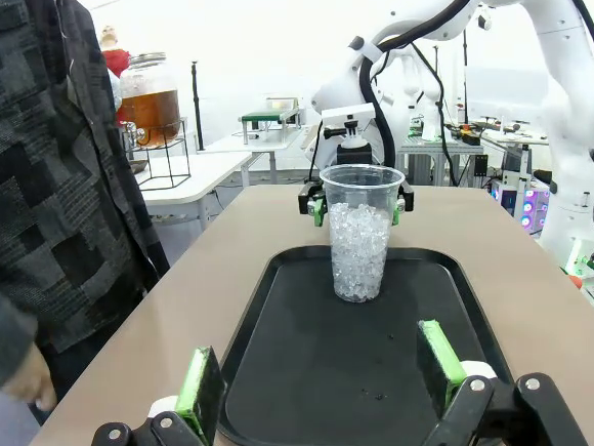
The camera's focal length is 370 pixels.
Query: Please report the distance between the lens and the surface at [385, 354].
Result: 340 millimetres
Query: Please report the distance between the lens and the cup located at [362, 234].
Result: 386 millimetres
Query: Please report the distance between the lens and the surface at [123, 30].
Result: 3659 millimetres
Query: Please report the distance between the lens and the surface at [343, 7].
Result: 3274 millimetres
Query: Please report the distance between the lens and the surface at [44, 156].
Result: 352 millimetres
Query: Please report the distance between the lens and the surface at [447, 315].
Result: 391 millimetres
